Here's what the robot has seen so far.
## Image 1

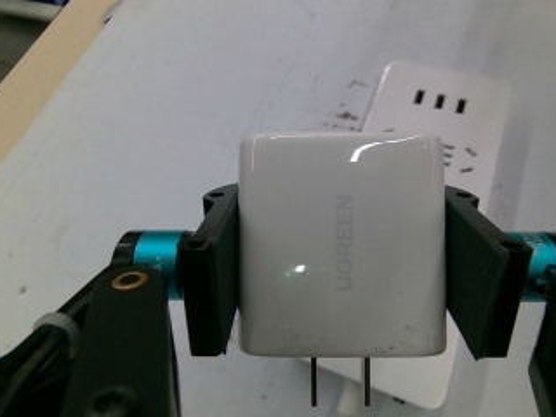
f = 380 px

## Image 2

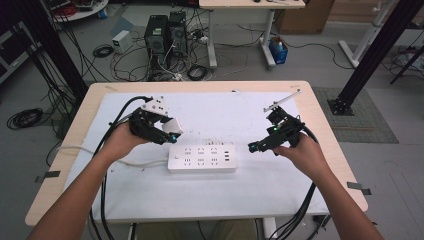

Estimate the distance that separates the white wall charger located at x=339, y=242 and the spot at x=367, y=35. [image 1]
About 11.7 inches.
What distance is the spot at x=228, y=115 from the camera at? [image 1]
About 12.2 inches.
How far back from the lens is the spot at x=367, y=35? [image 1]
About 12.6 inches.
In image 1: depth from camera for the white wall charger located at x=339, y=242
About 3.0 inches.
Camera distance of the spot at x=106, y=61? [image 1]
About 14.2 inches.
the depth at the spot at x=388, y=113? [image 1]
About 9.9 inches.
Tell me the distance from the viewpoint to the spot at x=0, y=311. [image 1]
About 10.7 inches.
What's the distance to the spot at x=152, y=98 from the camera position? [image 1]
About 13.0 inches.
